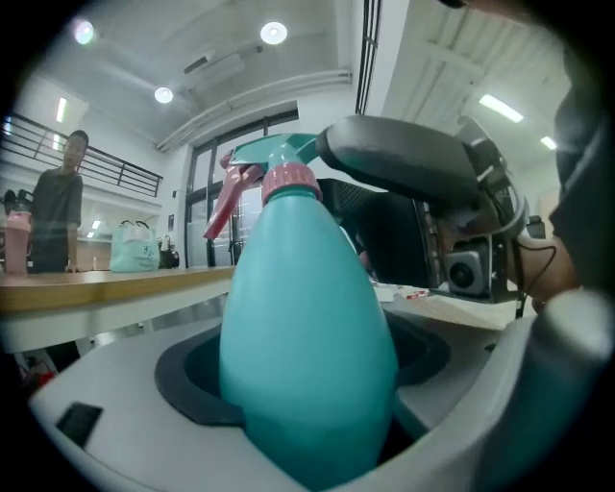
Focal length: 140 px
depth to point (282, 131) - 2.03 m
